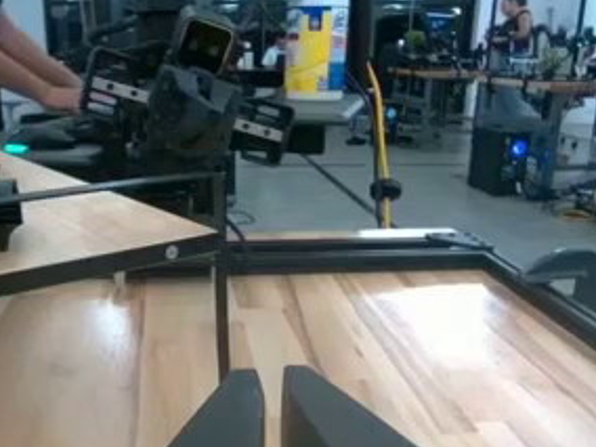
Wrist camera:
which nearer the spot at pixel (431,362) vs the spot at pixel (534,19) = spot at pixel (431,362)
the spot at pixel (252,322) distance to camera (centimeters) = 63.8
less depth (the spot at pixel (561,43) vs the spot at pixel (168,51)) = spot at pixel (168,51)
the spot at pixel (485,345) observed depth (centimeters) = 61.2
